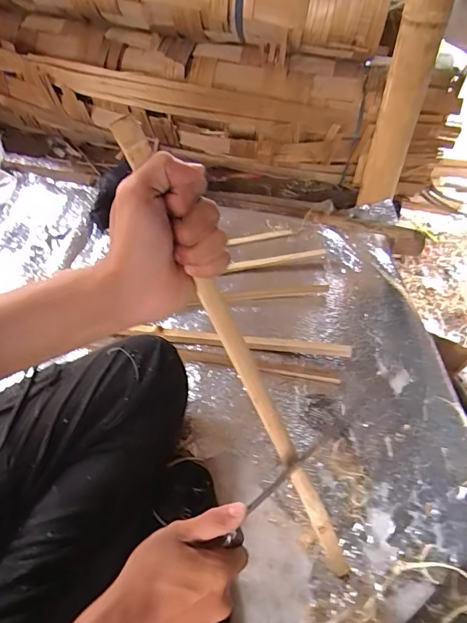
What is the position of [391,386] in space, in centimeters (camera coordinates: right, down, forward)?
(24.9, 11.7, 67.5)

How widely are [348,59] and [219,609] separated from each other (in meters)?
1.119

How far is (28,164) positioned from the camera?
3.687 feet

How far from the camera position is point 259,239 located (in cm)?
97.2

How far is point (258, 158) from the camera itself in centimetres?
105.7

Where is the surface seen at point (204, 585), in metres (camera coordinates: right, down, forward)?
(-0.023, 0.222, 0.347)

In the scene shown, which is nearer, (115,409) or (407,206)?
(115,409)

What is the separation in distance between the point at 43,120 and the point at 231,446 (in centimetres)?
100.6

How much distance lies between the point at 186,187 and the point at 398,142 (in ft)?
2.762

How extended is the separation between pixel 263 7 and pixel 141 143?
83.9 cm

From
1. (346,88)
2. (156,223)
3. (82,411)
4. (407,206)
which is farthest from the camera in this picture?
(407,206)

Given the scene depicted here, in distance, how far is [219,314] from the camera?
1.180ft

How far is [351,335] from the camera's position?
29.31 inches

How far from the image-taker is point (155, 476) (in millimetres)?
512

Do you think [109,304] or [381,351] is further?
[381,351]

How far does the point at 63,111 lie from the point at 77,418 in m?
0.902

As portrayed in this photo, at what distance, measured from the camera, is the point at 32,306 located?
1.014ft

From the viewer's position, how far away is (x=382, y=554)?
50.6 cm

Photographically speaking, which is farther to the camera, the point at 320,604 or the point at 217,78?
the point at 217,78

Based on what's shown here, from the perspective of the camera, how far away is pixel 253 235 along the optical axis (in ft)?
3.187

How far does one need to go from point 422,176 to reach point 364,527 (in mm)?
941

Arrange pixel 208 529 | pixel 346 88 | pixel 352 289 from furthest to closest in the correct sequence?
pixel 346 88 > pixel 352 289 > pixel 208 529

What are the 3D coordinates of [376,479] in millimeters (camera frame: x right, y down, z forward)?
(189, 220, 564)
